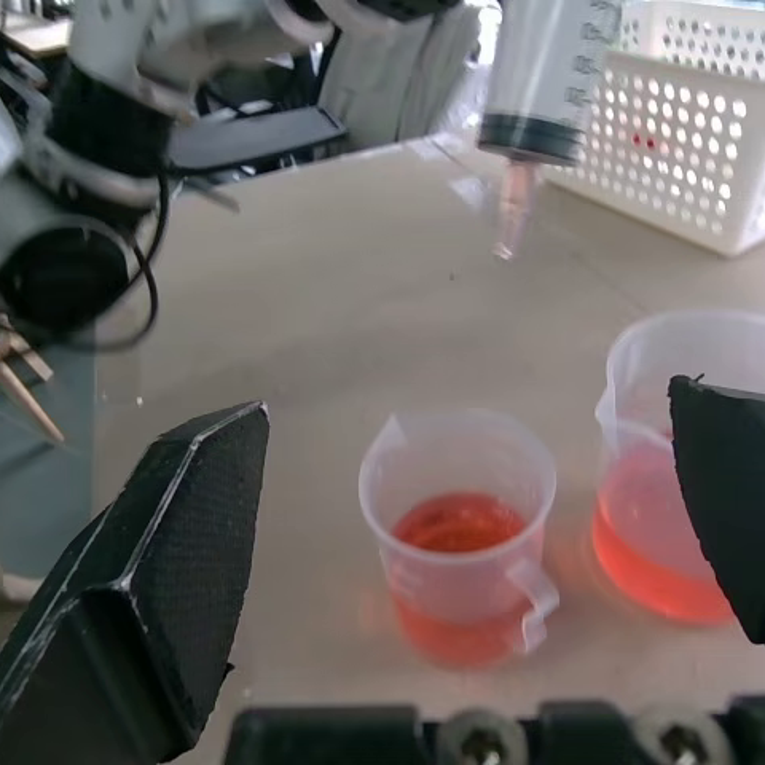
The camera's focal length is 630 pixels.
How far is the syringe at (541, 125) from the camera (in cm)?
23.5
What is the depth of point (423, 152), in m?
0.713
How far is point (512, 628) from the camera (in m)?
0.245
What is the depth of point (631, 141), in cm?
50.4
